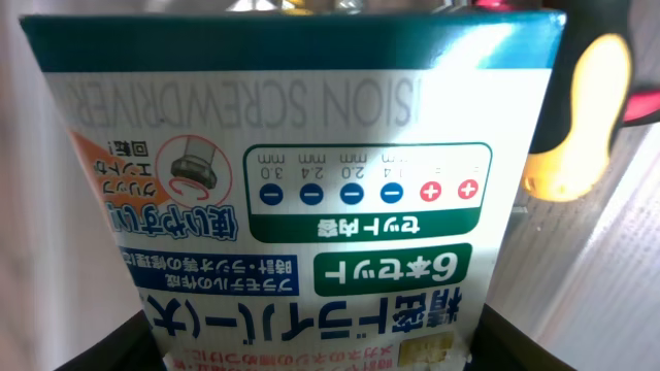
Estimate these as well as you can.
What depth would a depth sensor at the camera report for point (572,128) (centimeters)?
9.2 cm
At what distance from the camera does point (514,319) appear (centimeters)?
16.2 cm
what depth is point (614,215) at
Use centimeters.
13.8 cm
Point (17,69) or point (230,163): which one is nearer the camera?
Point (230,163)
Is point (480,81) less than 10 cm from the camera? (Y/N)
Y
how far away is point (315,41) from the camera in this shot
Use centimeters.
4.6 cm
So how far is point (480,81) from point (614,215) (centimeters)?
13.4 cm
